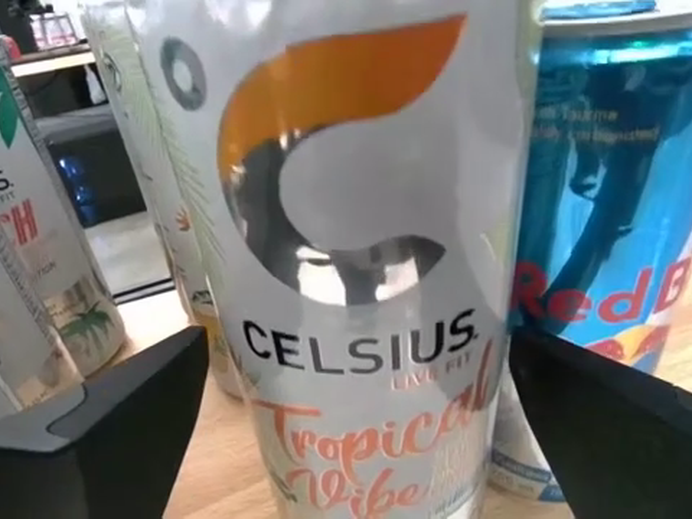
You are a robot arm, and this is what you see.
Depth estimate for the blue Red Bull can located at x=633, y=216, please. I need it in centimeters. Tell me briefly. Measured from the camera, the blue Red Bull can located at x=633, y=216 is 8.8 cm away.
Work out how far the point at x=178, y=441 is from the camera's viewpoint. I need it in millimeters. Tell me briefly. In this image, the depth of the point at x=178, y=441 is roughly 87 mm.
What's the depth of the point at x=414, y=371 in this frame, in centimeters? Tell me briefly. The range from the camera to the point at x=414, y=371 is 7.2 cm.
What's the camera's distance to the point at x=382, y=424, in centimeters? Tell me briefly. The distance between the lens and the point at x=382, y=424 is 7.7 cm.
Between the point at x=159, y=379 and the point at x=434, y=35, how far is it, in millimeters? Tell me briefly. distance from the point at x=434, y=35 to the point at x=159, y=379 is roughly 67 mm
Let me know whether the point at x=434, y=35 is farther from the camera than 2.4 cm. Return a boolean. True
